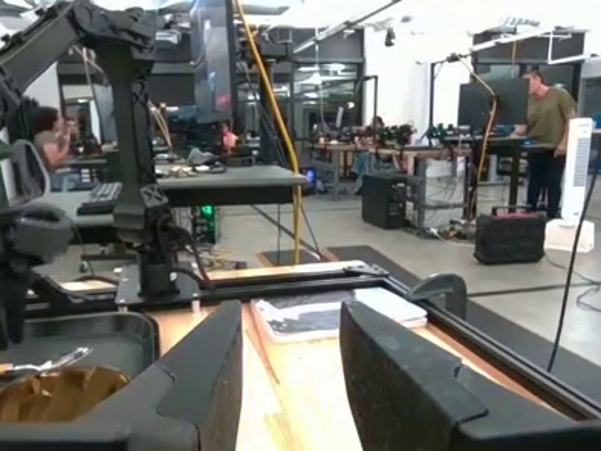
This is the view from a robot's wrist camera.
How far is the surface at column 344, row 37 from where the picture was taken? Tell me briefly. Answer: The depth is 5.56m.
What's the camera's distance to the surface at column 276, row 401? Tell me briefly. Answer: That's 0.48m.
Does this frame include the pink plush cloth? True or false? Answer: false
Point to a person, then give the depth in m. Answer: column 552, row 116, 4.45m
